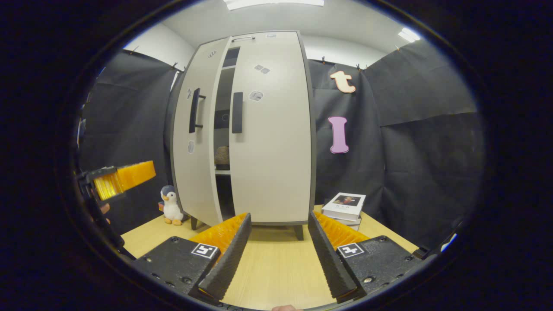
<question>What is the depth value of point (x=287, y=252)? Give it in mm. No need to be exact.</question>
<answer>About 367 millimeters.</answer>
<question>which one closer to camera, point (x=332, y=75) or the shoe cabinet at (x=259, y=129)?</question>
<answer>The shoe cabinet at (x=259, y=129).</answer>
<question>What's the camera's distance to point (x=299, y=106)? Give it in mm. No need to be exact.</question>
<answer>About 402 millimeters.</answer>
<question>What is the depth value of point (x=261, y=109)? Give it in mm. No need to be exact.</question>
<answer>About 395 millimeters.</answer>
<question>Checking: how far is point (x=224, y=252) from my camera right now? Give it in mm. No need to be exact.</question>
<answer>About 68 millimeters.</answer>
